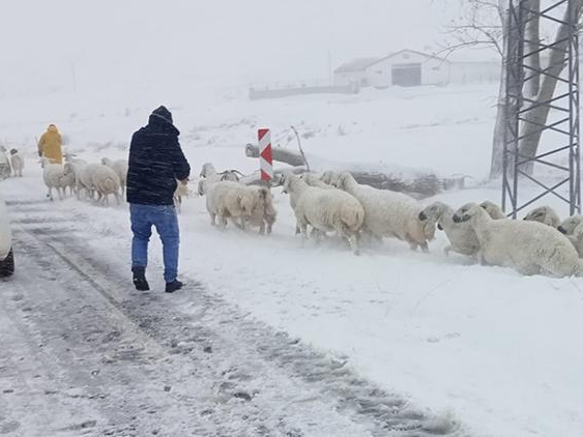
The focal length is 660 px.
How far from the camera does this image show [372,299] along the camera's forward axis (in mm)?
6176

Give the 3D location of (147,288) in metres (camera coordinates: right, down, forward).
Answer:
(-1.51, 0.73, 6.86)

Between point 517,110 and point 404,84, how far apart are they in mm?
62419

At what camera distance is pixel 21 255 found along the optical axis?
29.0 ft

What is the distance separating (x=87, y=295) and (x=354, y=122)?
30.2 meters

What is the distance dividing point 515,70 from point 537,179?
5473 millimetres

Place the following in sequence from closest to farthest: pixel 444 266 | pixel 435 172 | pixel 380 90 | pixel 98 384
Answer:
pixel 98 384
pixel 444 266
pixel 435 172
pixel 380 90

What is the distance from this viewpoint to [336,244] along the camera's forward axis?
9.37m

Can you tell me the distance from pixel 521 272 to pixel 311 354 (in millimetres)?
3462

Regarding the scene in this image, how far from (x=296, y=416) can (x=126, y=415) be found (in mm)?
1051

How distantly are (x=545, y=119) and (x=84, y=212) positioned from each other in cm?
1101

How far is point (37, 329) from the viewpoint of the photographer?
569 centimetres

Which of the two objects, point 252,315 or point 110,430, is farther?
point 252,315

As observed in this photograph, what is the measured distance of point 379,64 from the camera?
72.9m

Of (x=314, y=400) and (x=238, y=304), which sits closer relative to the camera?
(x=314, y=400)

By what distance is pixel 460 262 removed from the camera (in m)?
8.38

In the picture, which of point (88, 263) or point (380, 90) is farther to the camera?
point (380, 90)

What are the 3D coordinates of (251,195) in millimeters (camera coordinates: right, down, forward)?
(-632, -364, 10318)

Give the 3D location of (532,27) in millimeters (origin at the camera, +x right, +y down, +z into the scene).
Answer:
(5710, -4528, 15951)

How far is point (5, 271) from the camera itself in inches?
297

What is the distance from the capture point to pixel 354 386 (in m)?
4.34

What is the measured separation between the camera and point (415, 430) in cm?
378

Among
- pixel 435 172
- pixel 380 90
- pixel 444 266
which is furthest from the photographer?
pixel 380 90
